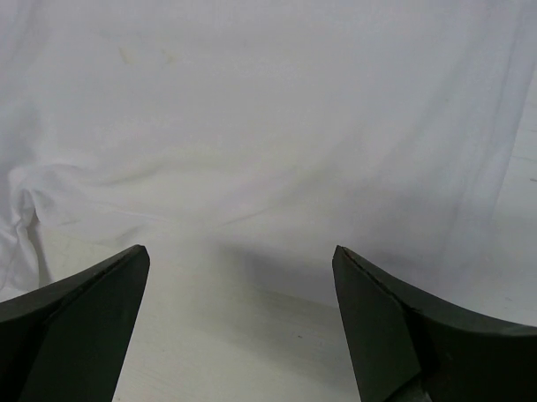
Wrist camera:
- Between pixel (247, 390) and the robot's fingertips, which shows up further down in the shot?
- Pixel (247, 390)
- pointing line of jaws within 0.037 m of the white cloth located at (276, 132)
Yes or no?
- Yes
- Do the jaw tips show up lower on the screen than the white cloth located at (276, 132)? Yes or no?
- Yes
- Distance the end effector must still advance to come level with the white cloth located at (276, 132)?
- Around 9.1 cm
